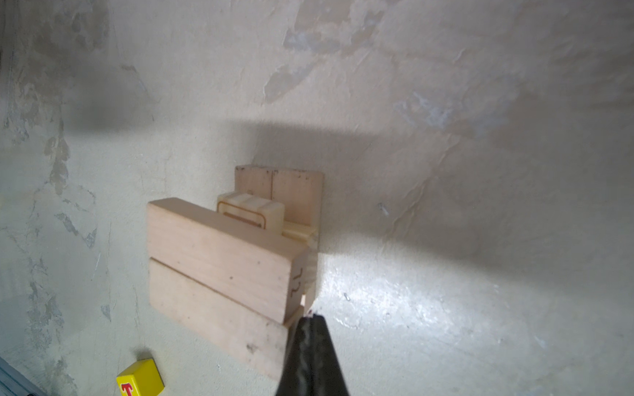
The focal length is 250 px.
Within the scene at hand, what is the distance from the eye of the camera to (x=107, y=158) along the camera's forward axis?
0.206 meters

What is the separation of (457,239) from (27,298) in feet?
1.633

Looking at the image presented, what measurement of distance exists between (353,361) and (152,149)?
19.6cm

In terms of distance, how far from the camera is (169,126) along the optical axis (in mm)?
173

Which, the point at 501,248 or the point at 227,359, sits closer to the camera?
the point at 501,248

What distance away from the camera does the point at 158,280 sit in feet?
0.370

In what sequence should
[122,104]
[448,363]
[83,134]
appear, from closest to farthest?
[448,363] < [122,104] < [83,134]

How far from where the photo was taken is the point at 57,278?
275 mm

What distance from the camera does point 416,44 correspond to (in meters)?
0.110

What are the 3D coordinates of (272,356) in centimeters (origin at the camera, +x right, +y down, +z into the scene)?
(-1.7, 5.6, 9.3)

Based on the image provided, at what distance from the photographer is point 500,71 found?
101 mm

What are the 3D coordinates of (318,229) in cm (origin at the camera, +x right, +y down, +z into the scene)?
(0.0, 1.6, 13.6)

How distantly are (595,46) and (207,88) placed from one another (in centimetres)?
18.4

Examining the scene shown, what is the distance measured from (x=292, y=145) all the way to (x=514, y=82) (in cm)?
10.3

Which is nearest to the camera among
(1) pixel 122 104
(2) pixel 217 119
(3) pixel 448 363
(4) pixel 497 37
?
(4) pixel 497 37

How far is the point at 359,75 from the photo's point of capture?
121mm

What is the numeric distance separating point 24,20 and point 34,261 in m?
0.247

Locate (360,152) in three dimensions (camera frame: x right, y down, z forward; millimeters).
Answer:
(22, -22, 127)

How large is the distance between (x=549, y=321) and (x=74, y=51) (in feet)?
1.175

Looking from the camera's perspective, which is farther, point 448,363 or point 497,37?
point 448,363

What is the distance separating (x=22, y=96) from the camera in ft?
0.795

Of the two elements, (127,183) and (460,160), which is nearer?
(460,160)

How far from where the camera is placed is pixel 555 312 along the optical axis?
108mm
